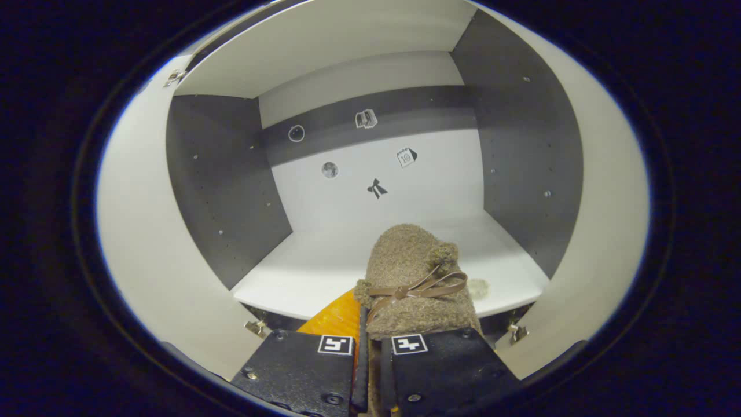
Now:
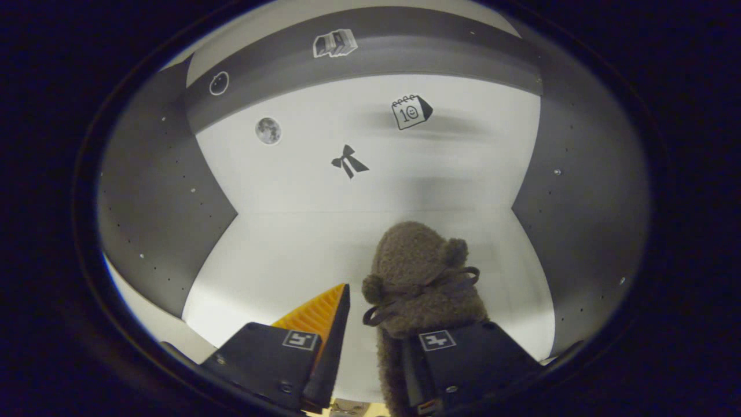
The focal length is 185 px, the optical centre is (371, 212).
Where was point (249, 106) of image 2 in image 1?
[318, 153]
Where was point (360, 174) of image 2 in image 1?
[383, 195]
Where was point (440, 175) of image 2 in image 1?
[430, 191]
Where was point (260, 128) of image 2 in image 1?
[325, 168]
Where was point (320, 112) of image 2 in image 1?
[360, 160]
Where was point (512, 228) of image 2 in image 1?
[487, 217]
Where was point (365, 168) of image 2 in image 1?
[385, 191]
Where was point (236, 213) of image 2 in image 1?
[292, 230]
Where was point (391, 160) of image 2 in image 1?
[400, 185]
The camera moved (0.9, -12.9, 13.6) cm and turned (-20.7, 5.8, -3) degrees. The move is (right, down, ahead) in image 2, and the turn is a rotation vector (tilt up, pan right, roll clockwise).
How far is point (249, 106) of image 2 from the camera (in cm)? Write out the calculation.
Match in image 1: (318, 153)
Lens distortion: too large to triangulate
Depth by eye ≈ 16.0 cm
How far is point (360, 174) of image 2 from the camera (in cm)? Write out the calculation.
Match in image 1: (383, 195)
Lens distortion: small
Corrected for the turn = (383, 195) rotated by (20.7, -5.8, 3) degrees = (367, 122)
Shift in y = 122 - 174 = -52 px
Pixels from centre = 122 - 212 = -90 px
Depth = (focal length * move down - pixels from centre * move ahead) / shift = (185 * (-12.9) - (-90) * 13.6) / (-52) = (-2386.5 - (-1224)) / (-52) = -1162.5 / (-52) = 22.4 cm
